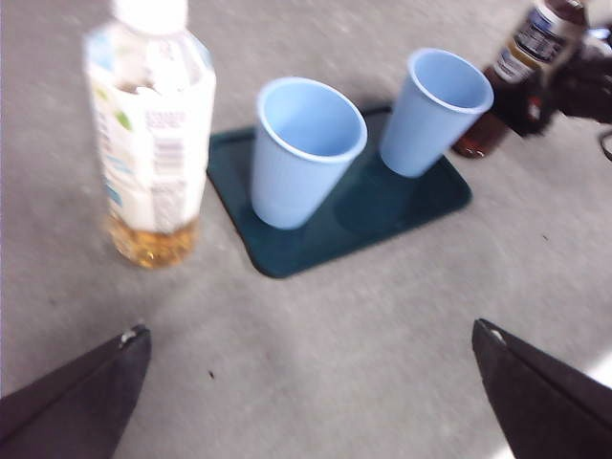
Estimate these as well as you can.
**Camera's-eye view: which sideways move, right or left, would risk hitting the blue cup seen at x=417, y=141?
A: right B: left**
A

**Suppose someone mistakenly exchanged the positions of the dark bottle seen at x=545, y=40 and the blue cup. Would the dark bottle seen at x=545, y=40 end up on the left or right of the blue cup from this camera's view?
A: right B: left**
B

